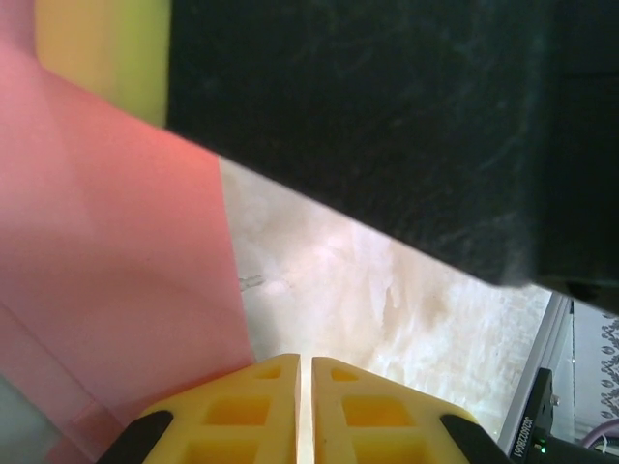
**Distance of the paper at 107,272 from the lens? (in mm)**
68 mm

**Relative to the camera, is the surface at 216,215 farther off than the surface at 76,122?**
Yes

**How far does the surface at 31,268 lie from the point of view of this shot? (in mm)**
60 mm

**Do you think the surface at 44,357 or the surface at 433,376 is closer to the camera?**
The surface at 44,357

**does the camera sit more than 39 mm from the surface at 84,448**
Yes

